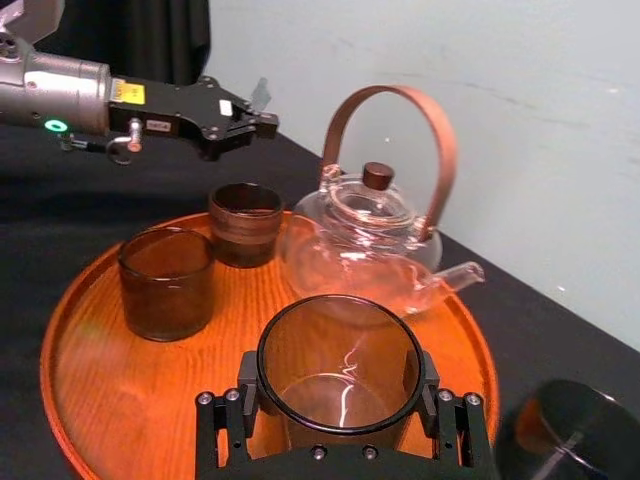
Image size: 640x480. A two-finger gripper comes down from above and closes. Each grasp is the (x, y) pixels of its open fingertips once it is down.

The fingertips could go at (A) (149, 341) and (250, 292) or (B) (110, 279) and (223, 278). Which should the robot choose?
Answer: B

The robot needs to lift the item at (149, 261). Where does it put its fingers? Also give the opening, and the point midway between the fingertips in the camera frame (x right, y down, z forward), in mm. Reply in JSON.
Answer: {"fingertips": [[104, 286], [227, 280]], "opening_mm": 88, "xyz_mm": [-118, 29, 302]}

